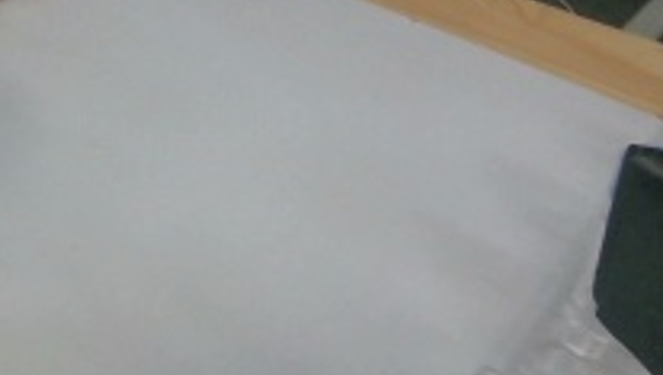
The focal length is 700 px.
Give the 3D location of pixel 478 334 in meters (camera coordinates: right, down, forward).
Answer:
(0.052, 0.053, 0.273)

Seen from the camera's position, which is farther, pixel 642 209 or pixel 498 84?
pixel 498 84

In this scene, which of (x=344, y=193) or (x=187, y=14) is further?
(x=187, y=14)

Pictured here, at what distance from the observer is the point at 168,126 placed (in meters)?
0.339

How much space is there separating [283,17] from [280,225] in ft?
0.532

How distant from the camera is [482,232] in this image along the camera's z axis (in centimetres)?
30.7

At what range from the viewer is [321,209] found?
30.9 cm

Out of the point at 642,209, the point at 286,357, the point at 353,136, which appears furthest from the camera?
the point at 353,136

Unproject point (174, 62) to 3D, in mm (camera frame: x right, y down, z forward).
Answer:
(-87, -69, 377)

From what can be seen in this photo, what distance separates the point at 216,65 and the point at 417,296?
6.77 inches

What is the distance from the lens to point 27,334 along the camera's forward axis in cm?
25.4

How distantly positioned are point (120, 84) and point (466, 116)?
0.586 feet

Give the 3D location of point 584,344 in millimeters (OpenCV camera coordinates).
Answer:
(88, 55, 271)

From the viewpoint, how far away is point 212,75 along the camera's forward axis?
14.56 inches

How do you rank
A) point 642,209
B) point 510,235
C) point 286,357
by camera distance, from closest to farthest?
1. point 642,209
2. point 286,357
3. point 510,235

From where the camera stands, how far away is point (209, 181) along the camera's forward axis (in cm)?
31.6

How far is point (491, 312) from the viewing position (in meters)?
0.280

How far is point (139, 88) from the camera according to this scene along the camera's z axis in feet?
1.178

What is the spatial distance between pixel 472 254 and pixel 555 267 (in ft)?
0.103

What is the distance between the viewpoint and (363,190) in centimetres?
31.9

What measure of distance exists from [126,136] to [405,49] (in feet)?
0.533

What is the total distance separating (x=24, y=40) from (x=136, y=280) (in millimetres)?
195

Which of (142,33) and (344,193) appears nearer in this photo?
(344,193)
